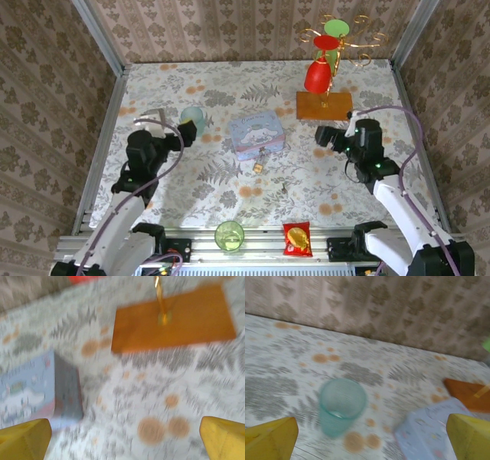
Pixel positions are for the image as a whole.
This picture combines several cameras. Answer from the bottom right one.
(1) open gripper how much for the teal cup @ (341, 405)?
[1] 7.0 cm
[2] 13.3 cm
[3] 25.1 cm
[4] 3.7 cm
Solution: 1
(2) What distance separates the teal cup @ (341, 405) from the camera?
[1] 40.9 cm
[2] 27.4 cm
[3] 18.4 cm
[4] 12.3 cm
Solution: 2
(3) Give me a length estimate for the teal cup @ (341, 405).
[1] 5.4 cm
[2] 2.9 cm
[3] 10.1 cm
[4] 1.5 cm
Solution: 3
